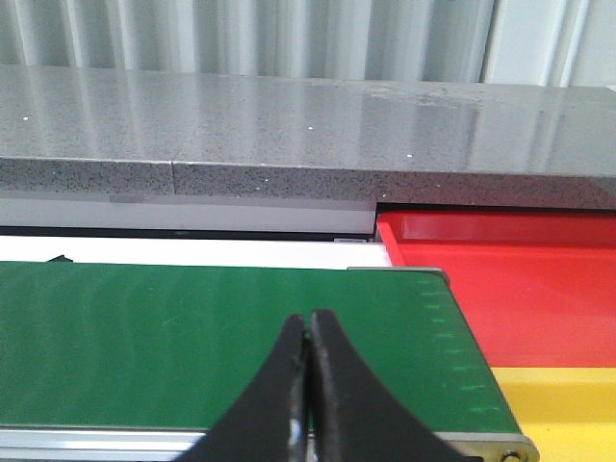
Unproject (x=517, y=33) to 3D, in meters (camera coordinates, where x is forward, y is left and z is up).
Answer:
(0.922, -0.409, 0.359)

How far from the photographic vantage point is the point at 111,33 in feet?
3.046

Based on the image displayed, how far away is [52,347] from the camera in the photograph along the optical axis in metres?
0.273

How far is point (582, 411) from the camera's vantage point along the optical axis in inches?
12.49

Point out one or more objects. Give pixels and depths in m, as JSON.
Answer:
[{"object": "yellow tray", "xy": [563, 409], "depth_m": 0.317}, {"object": "red tray", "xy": [520, 279], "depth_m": 0.481}]

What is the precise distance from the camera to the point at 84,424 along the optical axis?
8.96 inches

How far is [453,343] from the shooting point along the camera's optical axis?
0.950 feet

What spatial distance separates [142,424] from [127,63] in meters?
0.872

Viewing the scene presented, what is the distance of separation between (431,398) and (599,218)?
39.8cm

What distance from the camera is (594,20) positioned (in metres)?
0.911

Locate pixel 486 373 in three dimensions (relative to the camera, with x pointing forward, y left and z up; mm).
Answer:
(267, -101, -86)

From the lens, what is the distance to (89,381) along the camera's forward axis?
25.2 cm

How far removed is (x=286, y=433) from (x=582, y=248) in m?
0.574

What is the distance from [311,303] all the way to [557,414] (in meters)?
0.179

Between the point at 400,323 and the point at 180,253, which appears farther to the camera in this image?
the point at 180,253

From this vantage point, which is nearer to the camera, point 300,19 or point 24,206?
point 24,206

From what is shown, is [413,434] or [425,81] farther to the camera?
[425,81]

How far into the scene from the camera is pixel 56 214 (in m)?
0.534
